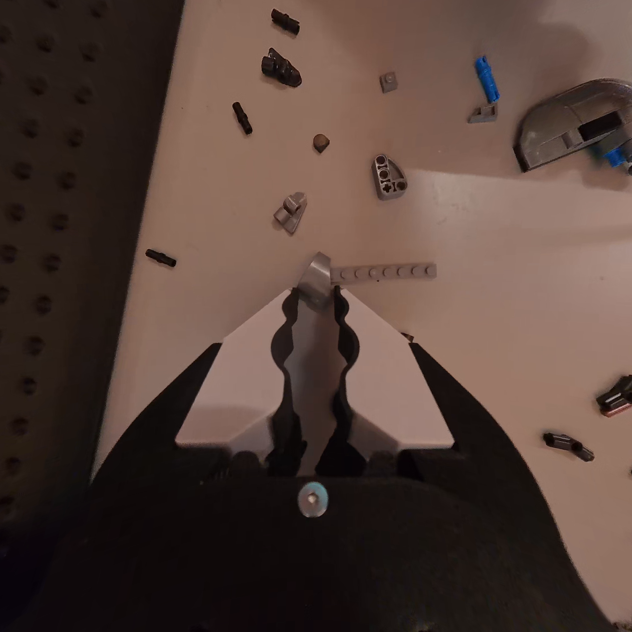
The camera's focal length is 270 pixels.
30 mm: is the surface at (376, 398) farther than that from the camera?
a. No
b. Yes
b
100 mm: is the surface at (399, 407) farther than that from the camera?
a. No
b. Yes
a
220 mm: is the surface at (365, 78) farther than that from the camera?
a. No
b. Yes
a
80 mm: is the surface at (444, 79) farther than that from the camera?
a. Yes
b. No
a
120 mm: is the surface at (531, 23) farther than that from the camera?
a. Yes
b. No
a
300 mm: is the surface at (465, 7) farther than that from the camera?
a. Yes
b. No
b
